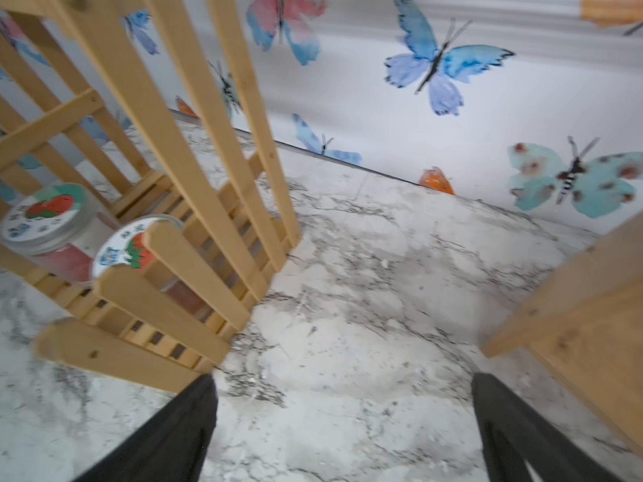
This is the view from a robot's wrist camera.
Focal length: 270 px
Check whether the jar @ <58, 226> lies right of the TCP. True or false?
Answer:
false
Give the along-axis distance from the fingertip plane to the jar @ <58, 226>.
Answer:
Around 17.9 centimeters forward.
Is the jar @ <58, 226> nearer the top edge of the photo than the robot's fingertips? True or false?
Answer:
True.
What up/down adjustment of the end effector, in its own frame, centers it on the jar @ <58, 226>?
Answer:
Move the gripper 2.1 centimeters down.
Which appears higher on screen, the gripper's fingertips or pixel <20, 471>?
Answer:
In the photo, the gripper's fingertips appear higher than pixel <20, 471>.
